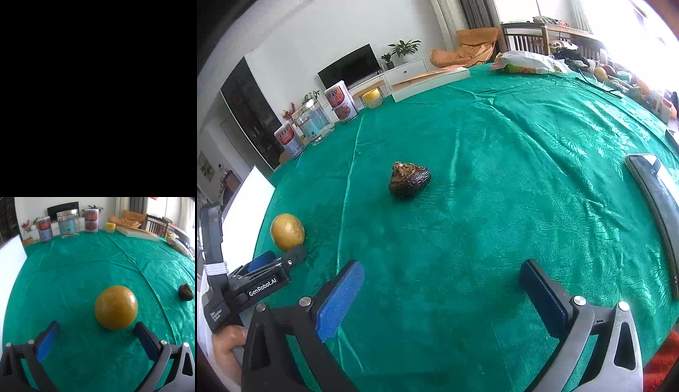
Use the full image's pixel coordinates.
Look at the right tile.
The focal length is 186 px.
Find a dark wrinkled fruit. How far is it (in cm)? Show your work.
Location: (409, 179)
Endpoints: (390, 178), (426, 185)
Size in pixels = √((426 − 390)² + (185 − 178)²) = 37 px
Real size ≈ 3.5 cm
Distance from the camera = focal length × real size / size in pixels = 186 × 3.5 / 37 = 17.6 cm
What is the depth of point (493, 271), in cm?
11.7
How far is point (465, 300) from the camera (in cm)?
11.0
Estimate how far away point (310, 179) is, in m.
0.29
